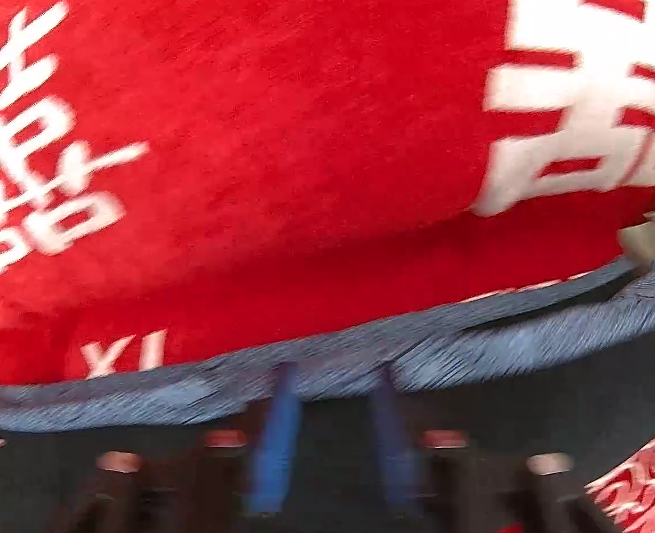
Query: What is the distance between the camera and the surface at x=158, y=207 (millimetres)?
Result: 171 mm or so.
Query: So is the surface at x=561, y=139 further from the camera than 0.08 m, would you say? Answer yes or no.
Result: yes
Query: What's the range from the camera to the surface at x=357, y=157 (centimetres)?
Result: Maybe 16.7 cm.
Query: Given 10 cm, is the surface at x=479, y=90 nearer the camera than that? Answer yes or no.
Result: no
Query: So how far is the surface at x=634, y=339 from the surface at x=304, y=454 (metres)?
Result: My estimate is 0.249 m.
